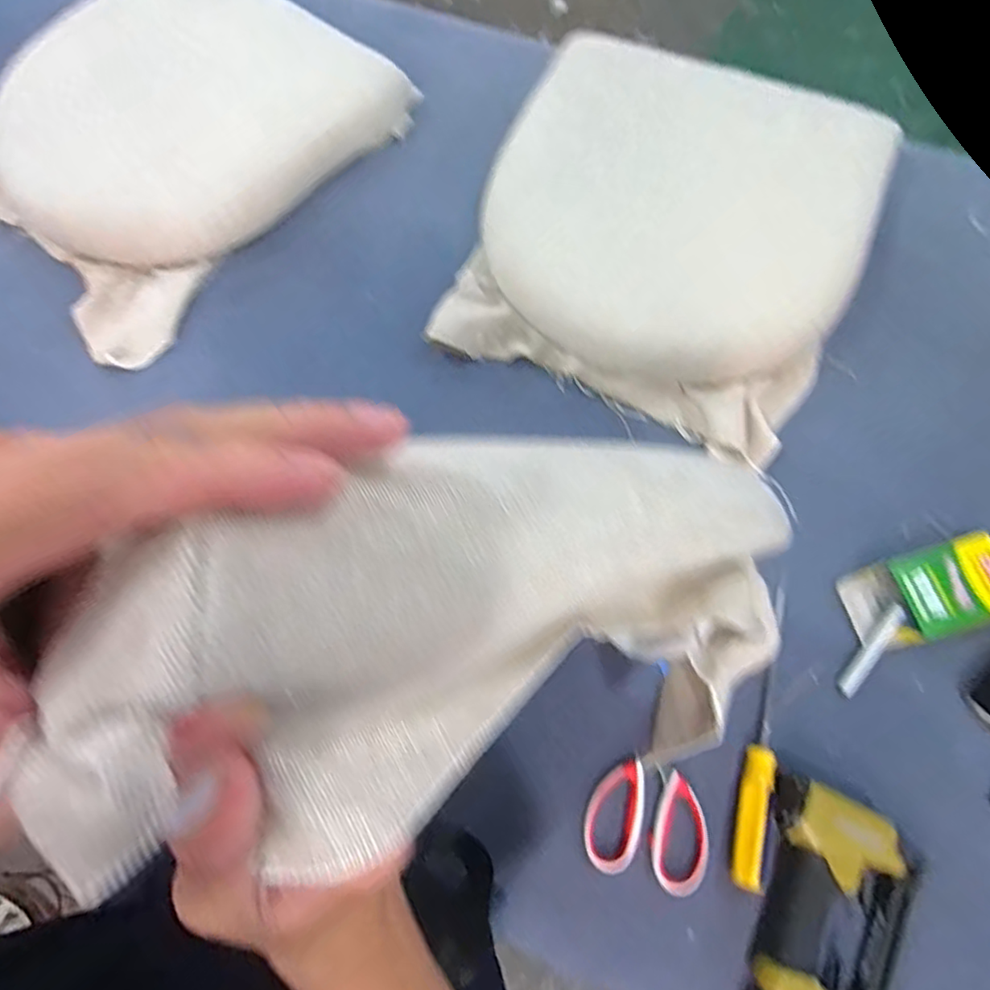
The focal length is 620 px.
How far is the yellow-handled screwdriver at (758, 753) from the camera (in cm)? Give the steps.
Opposite edges: (780, 587), (742, 891)
Actual span across the view ≈ 28.8 cm
Span in pixels = √((780 − 742)² + (891 − 587)²) = 306 px
Depth = focal length × actual span / span in pixels = 620 × 28.8 / 306 = 58.4 cm
